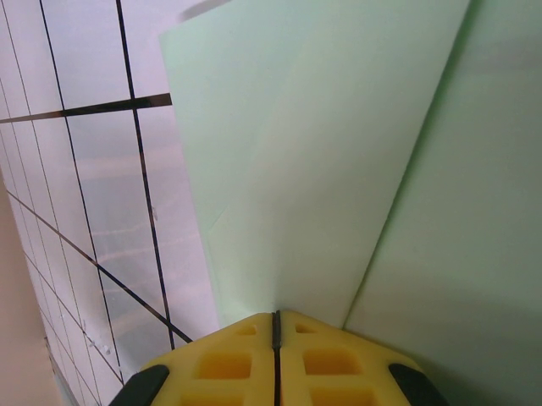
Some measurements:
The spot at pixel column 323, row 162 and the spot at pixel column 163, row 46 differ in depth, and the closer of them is the spot at pixel column 323, row 162.
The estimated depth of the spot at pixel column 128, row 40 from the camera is 121 millimeters.
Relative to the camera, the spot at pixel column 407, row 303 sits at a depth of 65 millimeters.
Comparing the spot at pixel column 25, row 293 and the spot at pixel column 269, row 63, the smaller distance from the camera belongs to the spot at pixel column 269, row 63.
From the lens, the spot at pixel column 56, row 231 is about 304 millimeters away.
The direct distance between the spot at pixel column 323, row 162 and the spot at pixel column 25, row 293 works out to 684 millimeters.
